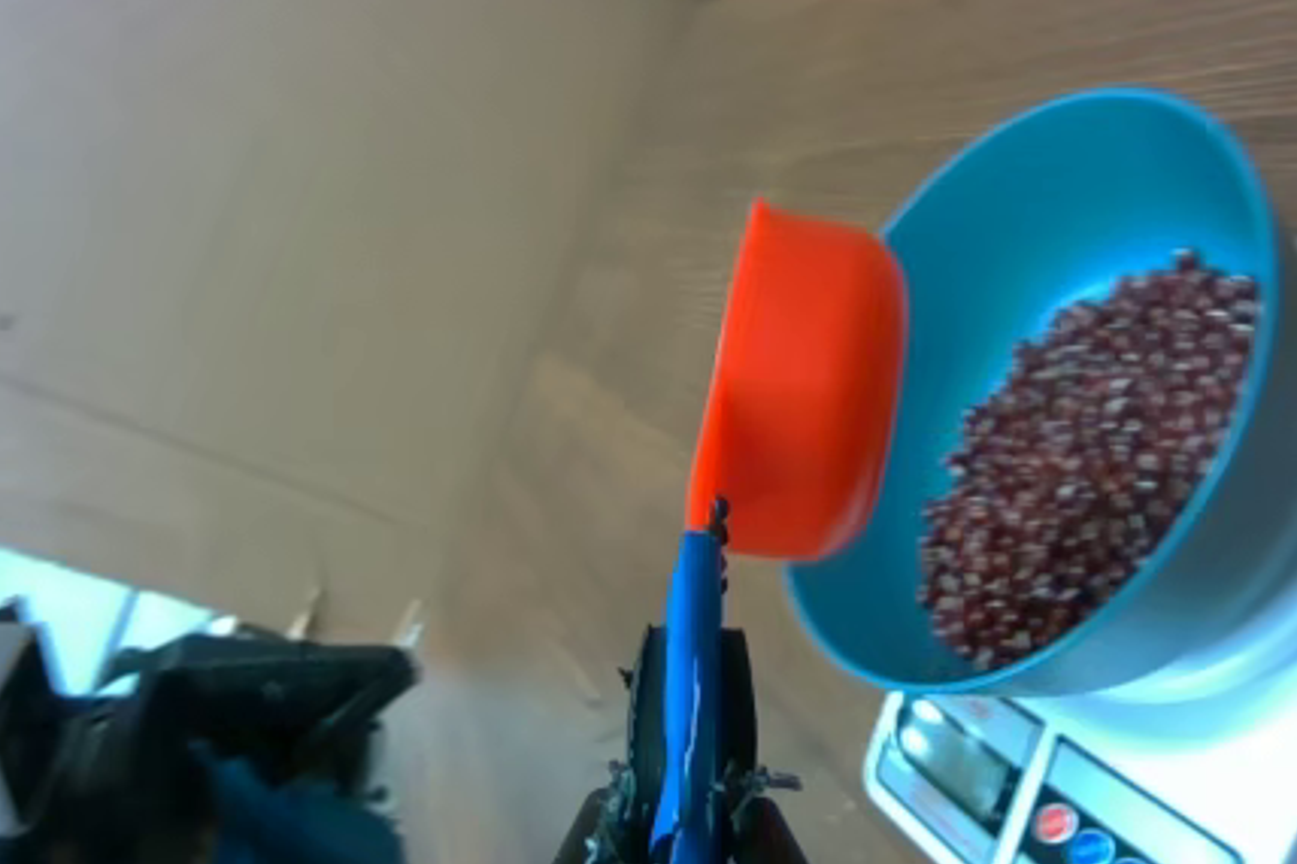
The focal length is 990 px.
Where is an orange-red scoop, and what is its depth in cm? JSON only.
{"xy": [792, 447], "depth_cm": 15.7}
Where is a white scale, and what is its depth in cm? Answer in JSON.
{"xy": [1122, 810], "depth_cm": 27.3}
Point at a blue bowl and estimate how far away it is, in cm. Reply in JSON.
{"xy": [1107, 180], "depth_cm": 28.4}
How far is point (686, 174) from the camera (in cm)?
81.5
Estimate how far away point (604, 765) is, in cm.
58.0
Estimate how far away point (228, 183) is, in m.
0.860
